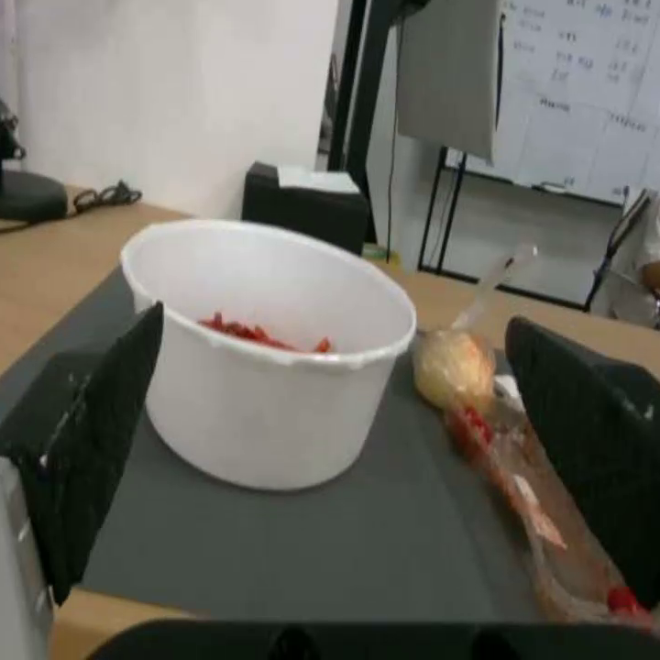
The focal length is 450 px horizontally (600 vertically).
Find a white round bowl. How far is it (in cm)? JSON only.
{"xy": [258, 415], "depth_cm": 28.5}
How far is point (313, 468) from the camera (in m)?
0.318
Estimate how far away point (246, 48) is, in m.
0.826
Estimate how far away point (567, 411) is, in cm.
9.8
